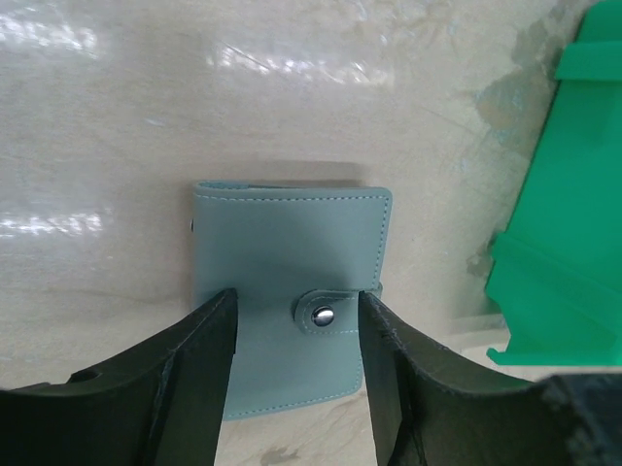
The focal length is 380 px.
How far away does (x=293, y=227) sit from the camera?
140 mm

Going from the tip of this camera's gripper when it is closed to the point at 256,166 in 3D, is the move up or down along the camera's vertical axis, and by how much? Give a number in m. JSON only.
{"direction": "up", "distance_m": 0.051}

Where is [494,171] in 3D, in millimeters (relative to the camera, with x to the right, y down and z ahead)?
(87, -32, 185)

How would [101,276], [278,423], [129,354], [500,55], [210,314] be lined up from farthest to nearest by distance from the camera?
[278,423], [500,55], [101,276], [210,314], [129,354]

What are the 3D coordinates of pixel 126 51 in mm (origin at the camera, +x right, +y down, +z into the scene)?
(-60, -58, 118)

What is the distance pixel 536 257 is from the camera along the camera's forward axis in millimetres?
177

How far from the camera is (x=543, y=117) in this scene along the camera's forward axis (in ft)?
0.598

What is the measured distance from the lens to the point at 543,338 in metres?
0.175

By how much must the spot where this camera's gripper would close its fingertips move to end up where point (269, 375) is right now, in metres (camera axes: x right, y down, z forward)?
(-0.012, 0.035, 0.012)

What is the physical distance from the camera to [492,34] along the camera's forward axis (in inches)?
6.17

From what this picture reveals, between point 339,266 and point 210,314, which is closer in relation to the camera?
point 210,314

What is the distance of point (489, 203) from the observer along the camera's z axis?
7.55 inches

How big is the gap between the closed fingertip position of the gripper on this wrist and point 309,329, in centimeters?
1.6

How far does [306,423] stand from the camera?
209 mm

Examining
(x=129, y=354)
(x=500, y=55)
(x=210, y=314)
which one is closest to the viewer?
(x=129, y=354)

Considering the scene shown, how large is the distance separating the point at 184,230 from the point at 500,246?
155 millimetres

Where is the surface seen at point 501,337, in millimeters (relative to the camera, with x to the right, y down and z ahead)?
(117, 64, 239)

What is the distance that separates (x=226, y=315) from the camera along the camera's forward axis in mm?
126

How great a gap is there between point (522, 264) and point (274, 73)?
0.479ft

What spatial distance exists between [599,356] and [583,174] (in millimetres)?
75

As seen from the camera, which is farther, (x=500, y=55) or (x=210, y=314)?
(x=500, y=55)

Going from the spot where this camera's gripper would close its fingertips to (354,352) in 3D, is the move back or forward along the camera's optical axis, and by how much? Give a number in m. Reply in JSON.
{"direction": "forward", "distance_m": 0.023}

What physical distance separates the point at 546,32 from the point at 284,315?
0.167 meters

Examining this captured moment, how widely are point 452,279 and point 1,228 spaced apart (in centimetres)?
19.6

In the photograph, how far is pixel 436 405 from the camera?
0.056 meters

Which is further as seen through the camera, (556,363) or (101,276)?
(556,363)

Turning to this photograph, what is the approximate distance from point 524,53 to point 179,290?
0.180 metres
